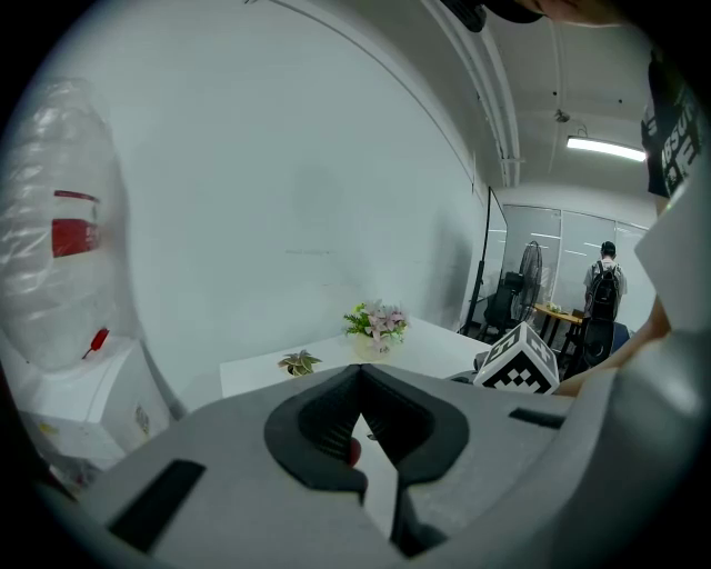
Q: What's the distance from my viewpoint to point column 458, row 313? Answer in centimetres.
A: about 213.9 centimetres
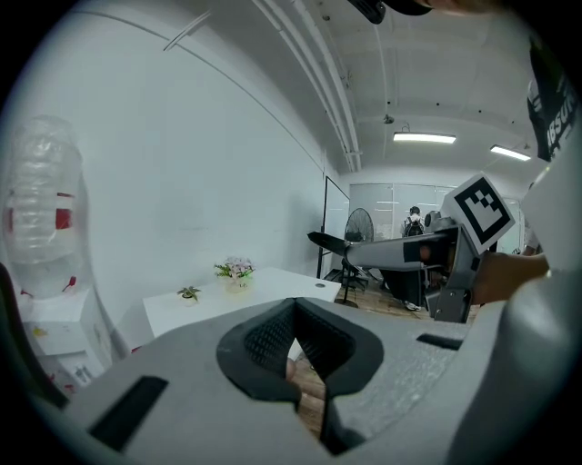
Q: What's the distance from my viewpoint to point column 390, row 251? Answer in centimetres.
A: about 11.8 centimetres
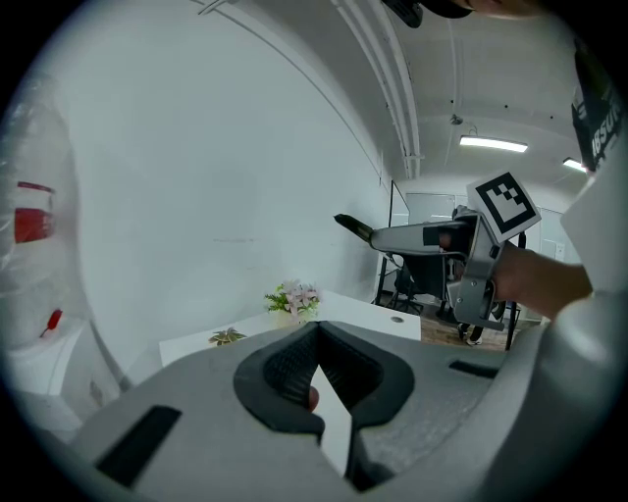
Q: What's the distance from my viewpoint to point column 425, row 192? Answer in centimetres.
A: about 270.7 centimetres
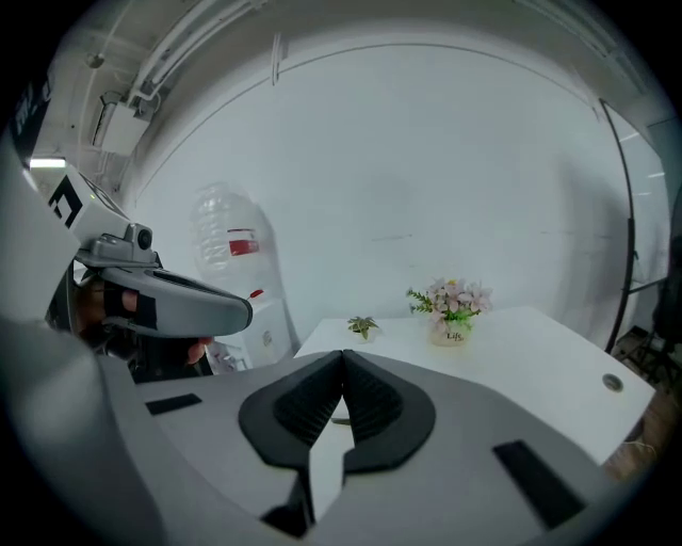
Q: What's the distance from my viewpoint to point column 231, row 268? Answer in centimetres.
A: about 55.1 centimetres
